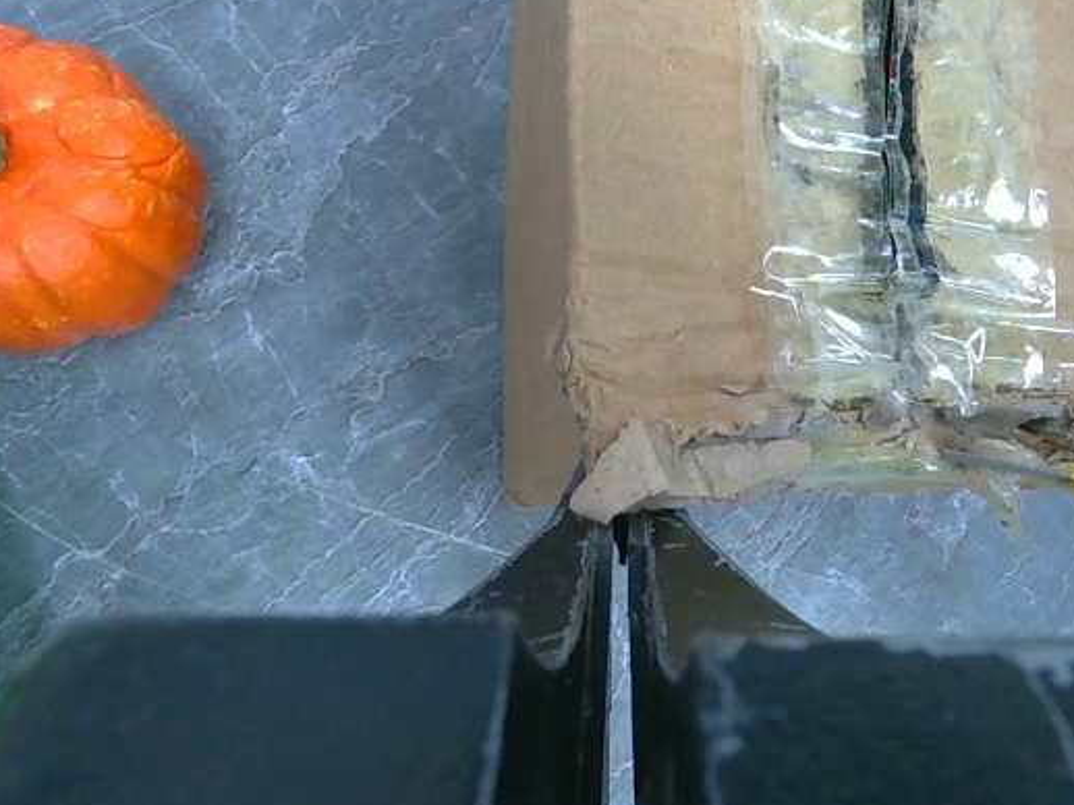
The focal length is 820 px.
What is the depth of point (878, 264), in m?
0.130
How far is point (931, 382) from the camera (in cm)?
12.7
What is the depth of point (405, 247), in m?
0.247
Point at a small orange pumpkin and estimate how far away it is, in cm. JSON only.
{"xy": [73, 185], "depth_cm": 18.2}
